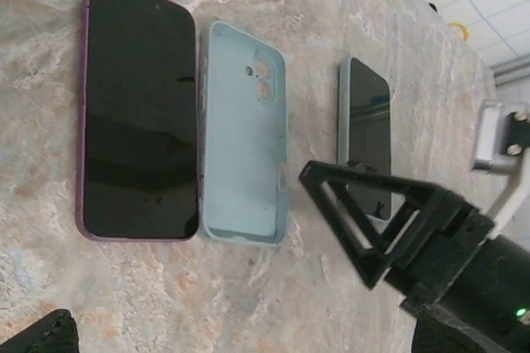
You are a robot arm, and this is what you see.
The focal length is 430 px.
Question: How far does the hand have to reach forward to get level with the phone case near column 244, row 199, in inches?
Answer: The phone case near column 244, row 199: 7.3in.

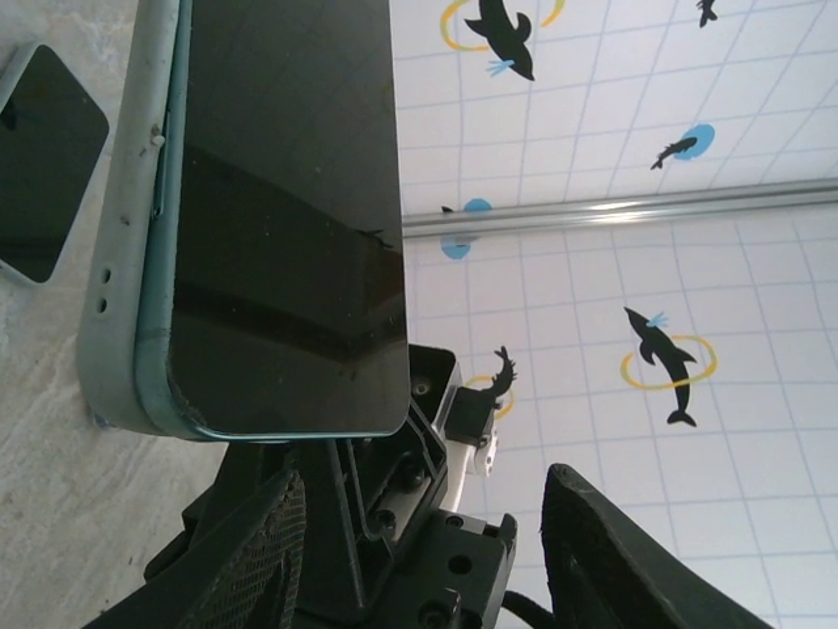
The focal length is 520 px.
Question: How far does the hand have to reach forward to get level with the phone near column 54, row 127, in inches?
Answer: The phone near column 54, row 127: 10.9in.

